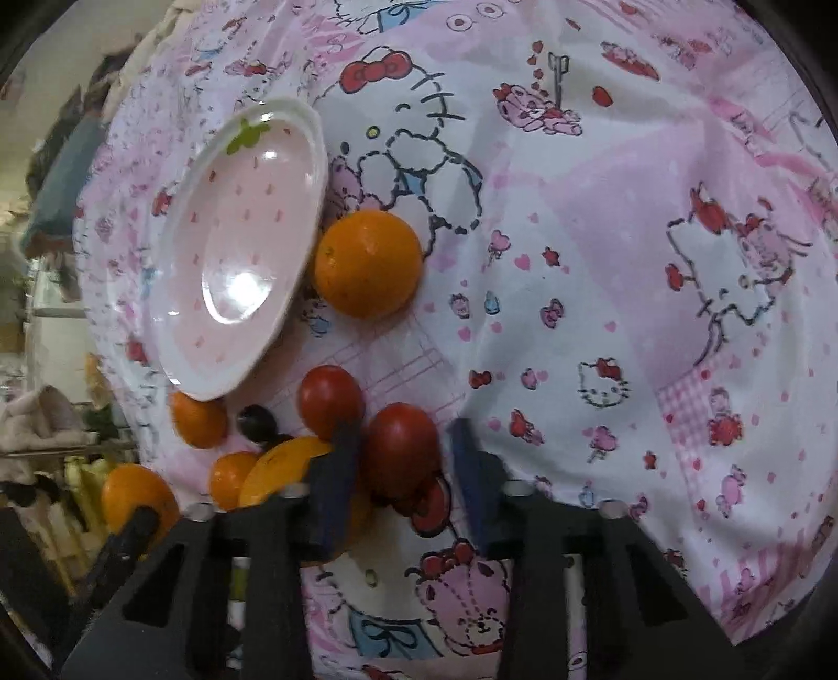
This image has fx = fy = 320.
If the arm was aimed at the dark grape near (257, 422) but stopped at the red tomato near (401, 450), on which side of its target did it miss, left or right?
Right.
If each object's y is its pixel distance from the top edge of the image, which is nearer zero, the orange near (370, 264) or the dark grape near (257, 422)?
The orange.
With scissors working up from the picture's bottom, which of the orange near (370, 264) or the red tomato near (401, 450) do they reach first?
The red tomato.
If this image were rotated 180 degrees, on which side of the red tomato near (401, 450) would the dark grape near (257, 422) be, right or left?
Right.
